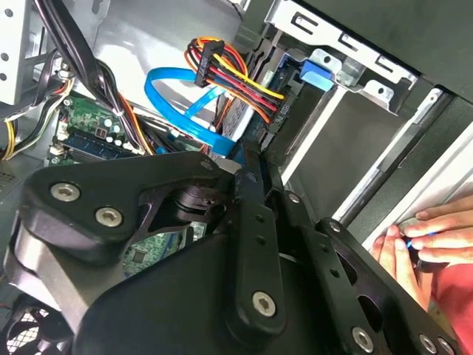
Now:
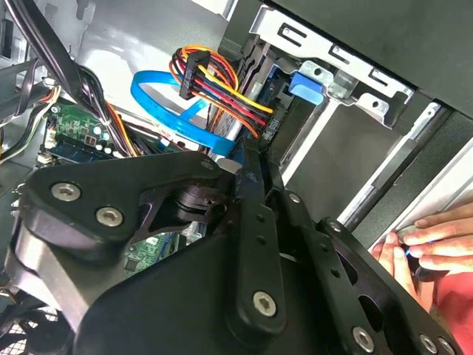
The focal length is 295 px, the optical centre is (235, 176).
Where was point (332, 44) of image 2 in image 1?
[342, 32]
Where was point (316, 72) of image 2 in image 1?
[326, 60]
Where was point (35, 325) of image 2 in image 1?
[46, 313]
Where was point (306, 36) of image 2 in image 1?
[317, 25]
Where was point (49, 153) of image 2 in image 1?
[61, 145]
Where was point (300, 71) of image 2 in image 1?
[310, 59]
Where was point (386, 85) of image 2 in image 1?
[392, 71]
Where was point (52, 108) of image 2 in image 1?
[65, 101]
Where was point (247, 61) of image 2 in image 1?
[256, 53]
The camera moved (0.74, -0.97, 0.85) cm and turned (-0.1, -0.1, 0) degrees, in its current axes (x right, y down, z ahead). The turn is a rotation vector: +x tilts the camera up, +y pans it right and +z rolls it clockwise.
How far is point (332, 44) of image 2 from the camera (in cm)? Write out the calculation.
Match in image 1: (342, 32)
Lens distortion: small
Corrected for the turn = (342, 32) rotated by (0.1, 0.1, 0) degrees = (343, 31)
Shift in y = 31 - 44 = -13 px
Pixels from centre = 31 - 176 = -145 px
Depth = (focal length × move down - pixels from centre × move ahead) / shift = (295 × (-0.97) - (-145) × 0.85) / (-13) = (-286.15 - (-123.25)) / (-13) = -162.9 / (-13) = 12.5 cm
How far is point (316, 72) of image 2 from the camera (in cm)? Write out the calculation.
Match in image 1: (326, 60)
Lens distortion: small
Corrected for the turn = (326, 60) rotated by (0.1, 0.1, 0) degrees = (327, 59)
Shift in y = 59 - 72 = -13 px
Pixels from centre = 59 - 176 = -117 px
Depth = (focal length × move down - pixels from centre × move ahead) / shift = (295 × (-0.97) - (-117) × 0.85) / (-13) = (-286.15 - (-99.45)) / (-13) = -186.7 / (-13) = 14.4 cm
